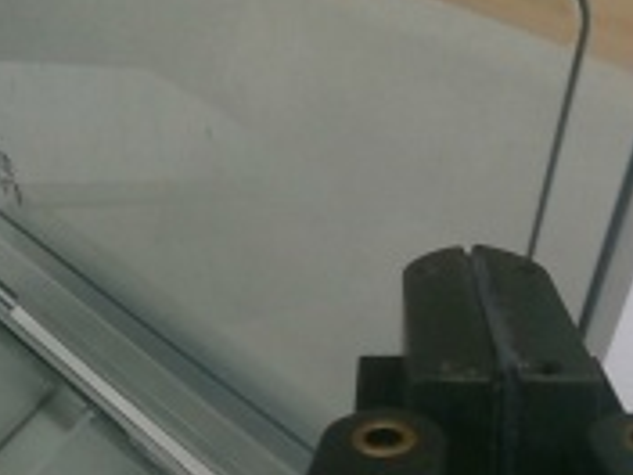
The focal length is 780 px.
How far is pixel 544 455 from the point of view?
0.248ft

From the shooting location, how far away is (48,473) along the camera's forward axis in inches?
7.04

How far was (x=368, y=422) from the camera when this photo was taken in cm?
7.3

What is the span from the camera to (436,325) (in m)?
0.087

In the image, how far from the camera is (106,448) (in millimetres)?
190

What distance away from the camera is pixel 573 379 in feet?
0.246

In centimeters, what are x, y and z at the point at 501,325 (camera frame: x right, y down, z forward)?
(2.1, 1.0, 8.7)

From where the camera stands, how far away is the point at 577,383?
0.245 ft

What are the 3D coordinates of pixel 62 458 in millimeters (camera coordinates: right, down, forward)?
(-57, 50, 181)

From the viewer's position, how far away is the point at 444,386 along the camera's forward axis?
0.251 feet

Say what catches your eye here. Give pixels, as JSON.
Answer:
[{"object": "lid", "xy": [231, 131]}]
